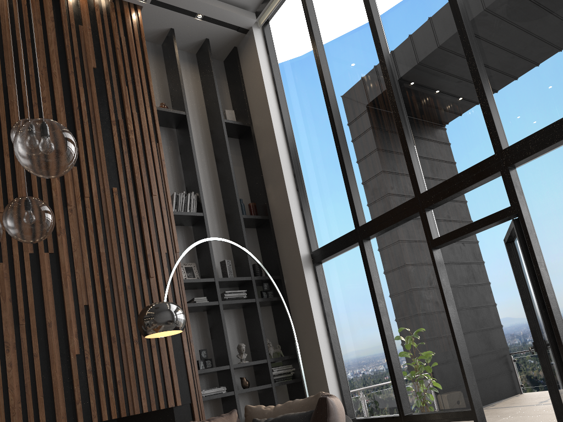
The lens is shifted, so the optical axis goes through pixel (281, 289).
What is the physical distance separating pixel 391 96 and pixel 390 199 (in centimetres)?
102

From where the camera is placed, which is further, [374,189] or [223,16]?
[223,16]

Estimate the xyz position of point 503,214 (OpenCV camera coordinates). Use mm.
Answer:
(1830, -620, 3960)

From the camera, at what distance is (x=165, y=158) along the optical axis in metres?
6.07

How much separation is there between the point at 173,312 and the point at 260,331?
2.72 meters

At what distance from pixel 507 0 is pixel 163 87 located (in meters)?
4.18

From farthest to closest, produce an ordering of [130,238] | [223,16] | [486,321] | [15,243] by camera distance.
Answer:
[486,321]
[223,16]
[130,238]
[15,243]

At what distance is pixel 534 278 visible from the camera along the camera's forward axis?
3869mm

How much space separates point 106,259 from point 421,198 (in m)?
3.14

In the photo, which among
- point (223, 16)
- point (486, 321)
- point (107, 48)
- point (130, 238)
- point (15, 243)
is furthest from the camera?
point (486, 321)

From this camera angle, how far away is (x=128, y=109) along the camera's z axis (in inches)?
210

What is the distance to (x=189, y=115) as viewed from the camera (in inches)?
254

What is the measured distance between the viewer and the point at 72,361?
14.2 feet

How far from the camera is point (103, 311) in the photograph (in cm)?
461

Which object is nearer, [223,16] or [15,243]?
[15,243]

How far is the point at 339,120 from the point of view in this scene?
559 cm

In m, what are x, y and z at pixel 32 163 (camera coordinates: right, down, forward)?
(-0.98, -0.49, 1.89)

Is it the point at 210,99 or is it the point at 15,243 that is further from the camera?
the point at 210,99

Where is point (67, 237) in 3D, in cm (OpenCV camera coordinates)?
(-206, -50, 463)

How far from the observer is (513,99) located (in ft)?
13.0

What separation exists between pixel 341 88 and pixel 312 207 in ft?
4.66

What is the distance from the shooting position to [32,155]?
1867 mm

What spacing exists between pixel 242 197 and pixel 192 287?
5.34 ft
